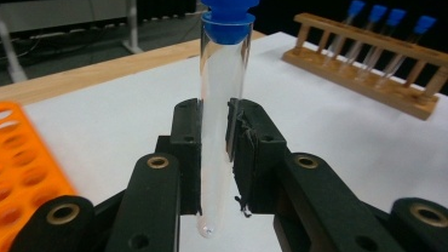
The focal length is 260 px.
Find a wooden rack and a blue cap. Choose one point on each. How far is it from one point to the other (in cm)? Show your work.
Wooden rack: pixel (411, 98), depth ~ 39.6 cm
Blue cap: pixel (425, 22), depth ~ 35.5 cm
Gap in the image plane ~ 10.3 cm
Depth gap = 39.6 - 35.5 = 4.1 cm
Total distance = sqrt(gap in the image plane**2 + depth gap**2) = sqrt(10.3**2 + 4.1**2) = 11.1 cm
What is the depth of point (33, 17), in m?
1.445
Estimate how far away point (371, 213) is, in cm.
5.3
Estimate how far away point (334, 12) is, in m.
1.005
